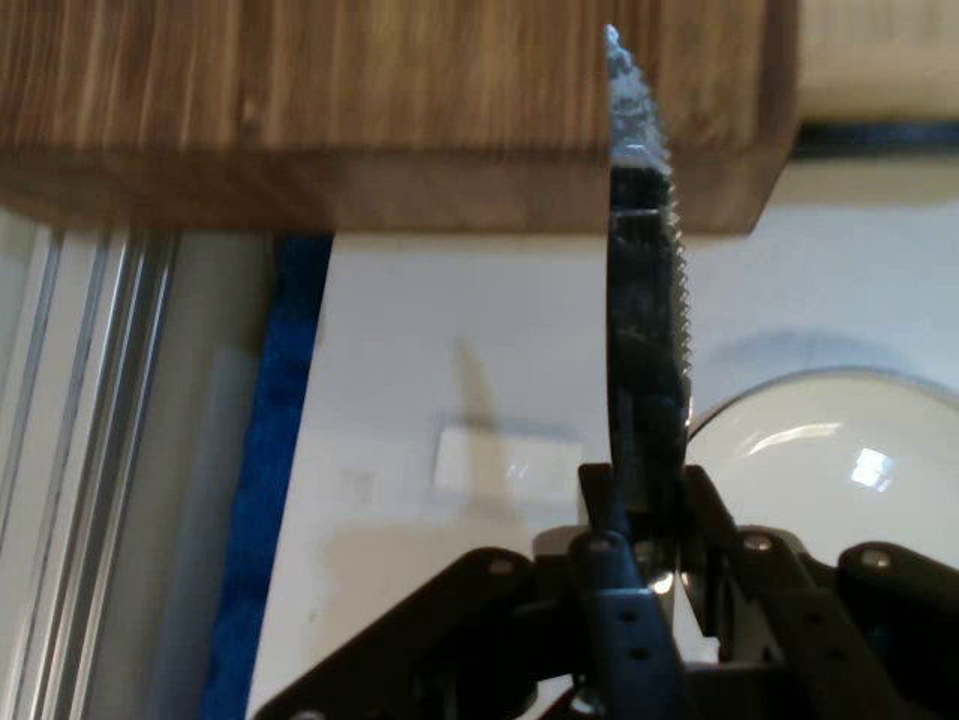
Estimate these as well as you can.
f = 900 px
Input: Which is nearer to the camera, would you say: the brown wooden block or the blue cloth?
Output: The brown wooden block.
